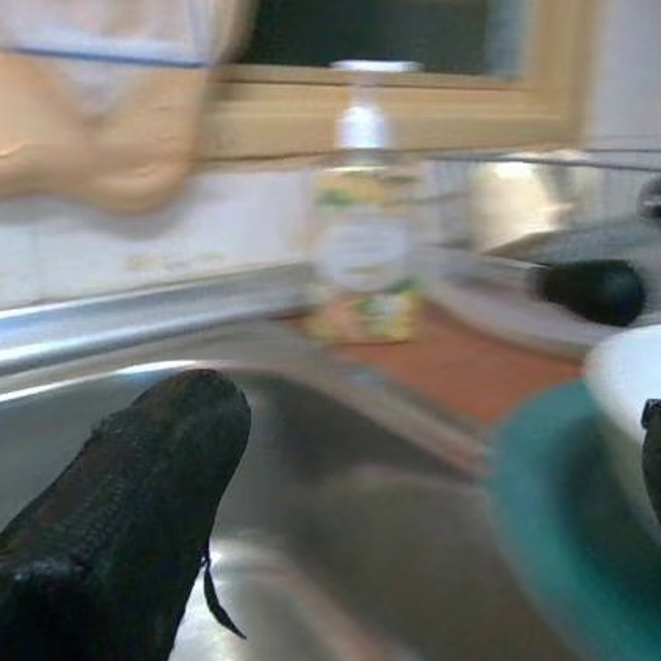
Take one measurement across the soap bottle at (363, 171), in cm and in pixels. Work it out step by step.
True span ~ 18.1 cm
Edges: (363, 62), (363, 341)
Span in the image = 341 - 62 = 279 px
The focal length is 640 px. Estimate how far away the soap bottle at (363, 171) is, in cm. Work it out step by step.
Distance = focal length * true span / span in the image = 640 * 18.1 / 279 = 41.5 cm
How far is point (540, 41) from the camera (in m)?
0.72
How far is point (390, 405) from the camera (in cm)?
35.4
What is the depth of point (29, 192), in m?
0.41
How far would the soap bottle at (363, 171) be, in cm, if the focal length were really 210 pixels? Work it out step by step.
Distance = focal length * true span / span in the image = 210 * 18.1 / 279 = 13.6 cm
